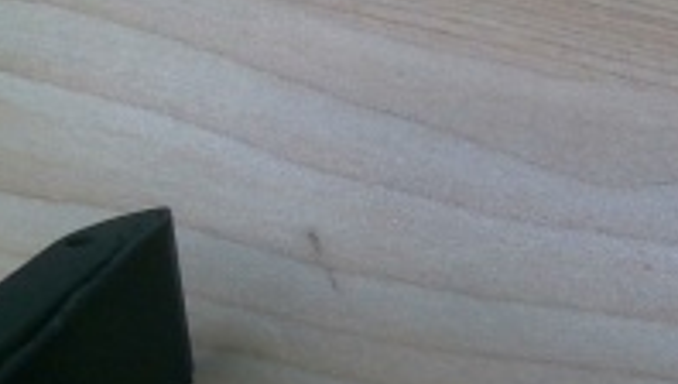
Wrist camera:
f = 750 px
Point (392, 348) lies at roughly 0.102 m from the camera.
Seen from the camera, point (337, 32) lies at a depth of 0.121 m.
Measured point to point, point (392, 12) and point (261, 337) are 0.055 m apart.
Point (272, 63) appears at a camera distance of 0.120 m.
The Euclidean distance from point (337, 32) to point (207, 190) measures 0.032 m.
